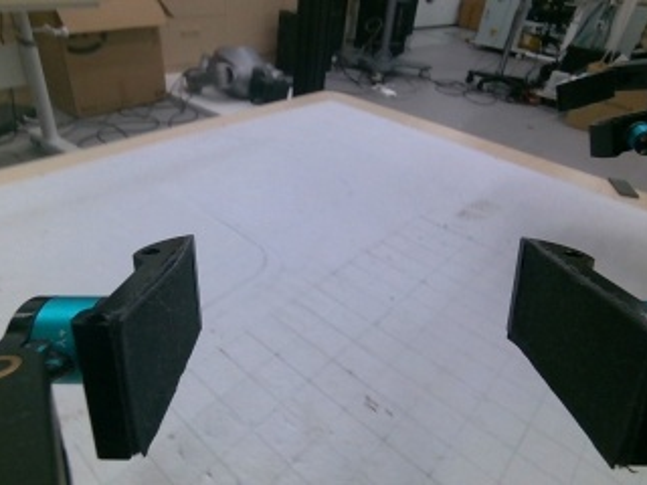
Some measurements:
### How distant is pixel (524, 33) from pixel (265, 195) (inches)? Roughly is fine.
183

### Not the pixel distance, the real one: how far is pixel (239, 300) from pixel (356, 25) (inches)? Roughly is fine.
151

### How far does pixel (524, 33) lie from the point of view of this shot (inches)? Roughly is fine.
163

### Pixel (453, 374) is it farther from camera than pixel (31, 263)? Reply YES or NO.
NO

### Is pixel (265, 195) more in the foreground than pixel (239, 300)? Reply YES or NO.
NO

### Now find how far pixel (453, 374) is from pixel (31, 263). I need it in inches. Roughly is fine.
11

### Is pixel (439, 29) or is pixel (356, 25) the farther one from the camera?
pixel (439, 29)

